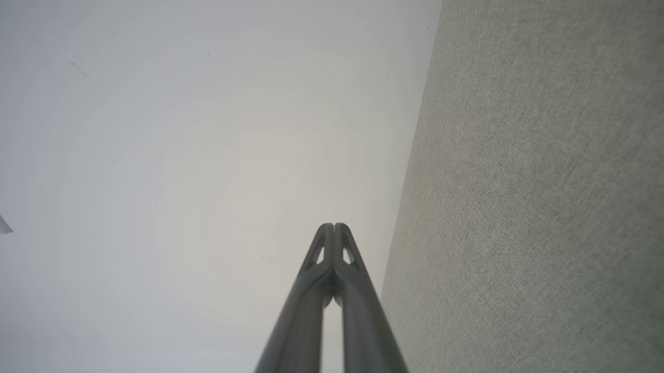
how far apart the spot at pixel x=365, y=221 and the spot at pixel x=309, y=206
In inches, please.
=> 5.7
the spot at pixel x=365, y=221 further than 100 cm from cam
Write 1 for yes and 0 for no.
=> 0
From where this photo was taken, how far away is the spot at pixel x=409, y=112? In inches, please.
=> 21.4
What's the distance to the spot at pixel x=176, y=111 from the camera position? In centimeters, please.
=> 49.9
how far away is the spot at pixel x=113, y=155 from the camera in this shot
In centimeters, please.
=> 52.1
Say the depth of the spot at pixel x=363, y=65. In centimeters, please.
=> 49.8
